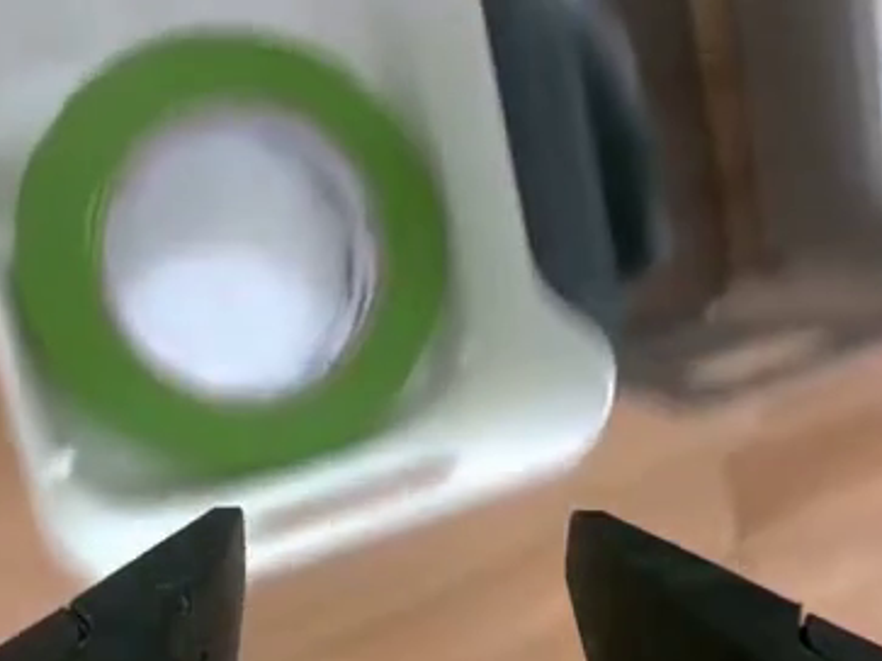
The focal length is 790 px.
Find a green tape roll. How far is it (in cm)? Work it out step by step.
Position in the image: (193, 74)
Edge pixels: (42, 142), (419, 359)
Span in the image = √((419 - 42)² + (359 - 142)²) = 435 px
Physical span ≈ 11.7 cm
Depth = focal length × physical span / span in the image = 790 × 11.7 / 435 = 21.2 cm
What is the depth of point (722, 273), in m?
0.316
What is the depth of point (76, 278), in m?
0.201
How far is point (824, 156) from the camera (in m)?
0.274
